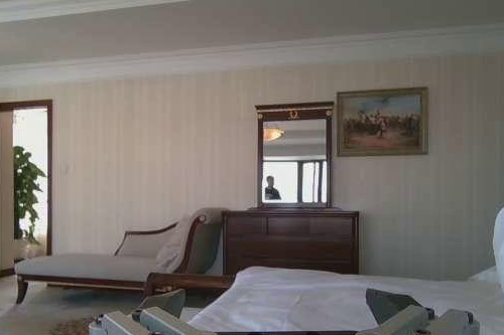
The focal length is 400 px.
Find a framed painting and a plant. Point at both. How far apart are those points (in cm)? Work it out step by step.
Framed painting: at (384, 121), depth: about 364.3 cm
Plant: at (27, 173), depth: about 487.6 cm
Offset in the image plane: about 400.6 cm
Depth offset = 487.6 - 364.3 = 123.3 cm
Total distance = sqrt(offset in the image plane^2 + depth offset^2) = sqrt(400.6^2 + 123.3^2) = 419.1 cm
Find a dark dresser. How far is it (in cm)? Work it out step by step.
Location: (276, 236)
Edges: (224, 241), (358, 240)
Apparent size = sqrt((358 - 224)^2 + (241 - 240)^2) = 134 px
True size: about 113.5 cm
Distance from the camera = focal length * true size / apparent size = 400 * 113.5 / 134 = 338.8 cm
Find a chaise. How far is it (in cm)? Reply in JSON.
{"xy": [182, 246], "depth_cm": 330.4}
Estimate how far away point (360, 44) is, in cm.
368.9
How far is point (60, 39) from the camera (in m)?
3.72
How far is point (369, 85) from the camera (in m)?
3.68
